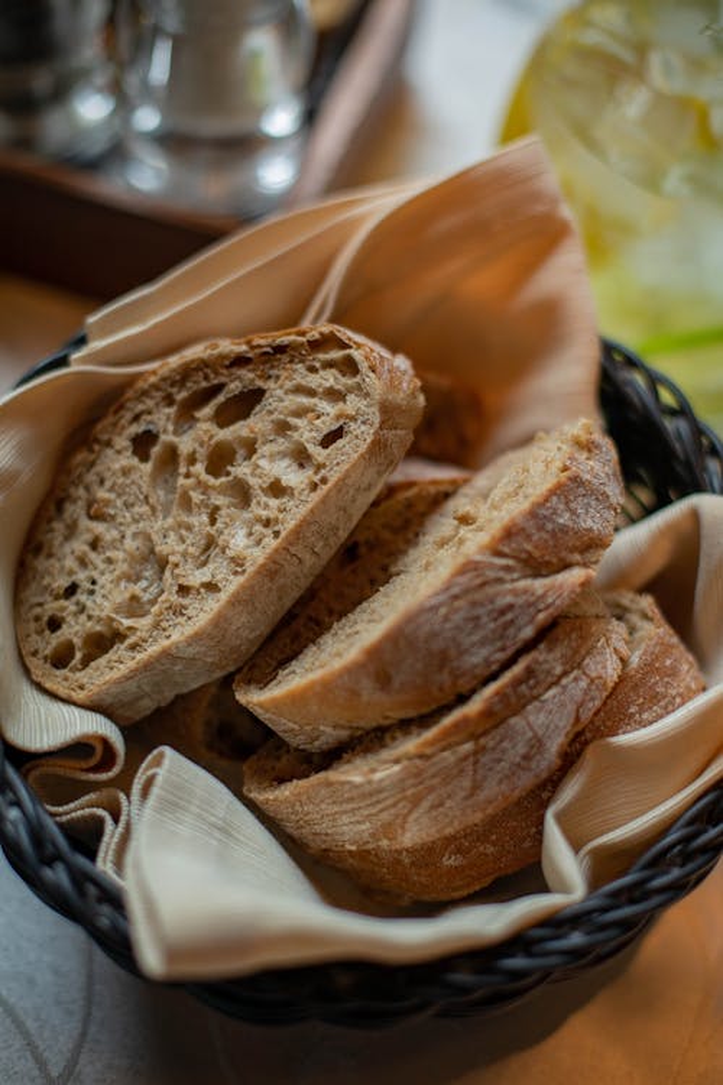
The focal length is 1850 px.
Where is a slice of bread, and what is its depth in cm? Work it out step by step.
Position in the image: (204, 511)
Opposite edges: (36, 679), (378, 346)
Size in pixels = √((378 − 36)² + (679 − 346)²) = 477 px
Actual size ≈ 10.5 cm
Depth = focal length × actual size / size in pixels = 1850 × 10.5 / 477 = 40.7 cm
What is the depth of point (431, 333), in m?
0.476
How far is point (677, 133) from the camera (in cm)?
50.9
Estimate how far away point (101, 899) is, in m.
0.355
